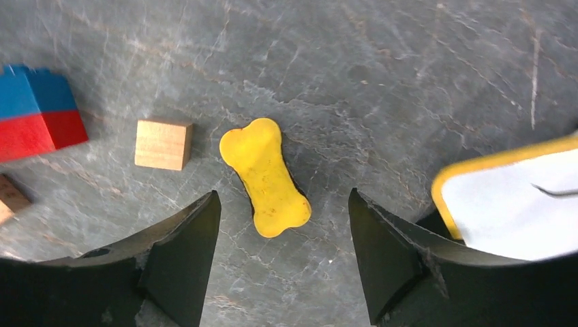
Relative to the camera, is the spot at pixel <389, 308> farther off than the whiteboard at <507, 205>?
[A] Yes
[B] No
B
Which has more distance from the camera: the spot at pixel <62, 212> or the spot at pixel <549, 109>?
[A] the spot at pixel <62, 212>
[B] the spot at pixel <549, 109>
B
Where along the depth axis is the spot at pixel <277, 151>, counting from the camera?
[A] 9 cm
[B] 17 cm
B
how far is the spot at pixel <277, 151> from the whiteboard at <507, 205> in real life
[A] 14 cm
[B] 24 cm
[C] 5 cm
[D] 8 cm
A
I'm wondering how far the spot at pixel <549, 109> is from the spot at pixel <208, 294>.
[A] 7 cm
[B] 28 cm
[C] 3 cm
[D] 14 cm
B
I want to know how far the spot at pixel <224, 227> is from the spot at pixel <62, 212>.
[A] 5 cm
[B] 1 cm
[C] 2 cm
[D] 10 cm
D
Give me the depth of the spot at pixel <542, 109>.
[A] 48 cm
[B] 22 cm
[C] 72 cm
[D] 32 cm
B
